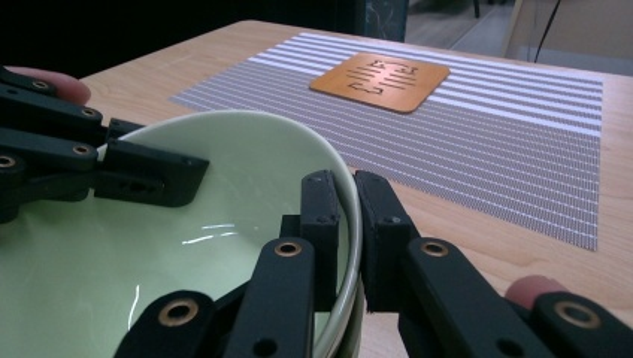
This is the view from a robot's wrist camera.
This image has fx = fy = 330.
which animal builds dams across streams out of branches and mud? a beaver
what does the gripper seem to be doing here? gripping a bowl by its rim
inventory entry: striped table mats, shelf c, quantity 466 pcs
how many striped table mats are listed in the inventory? 466 pcs
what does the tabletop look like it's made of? light wood
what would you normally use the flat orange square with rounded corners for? putting a drink on
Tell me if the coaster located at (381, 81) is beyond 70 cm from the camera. no
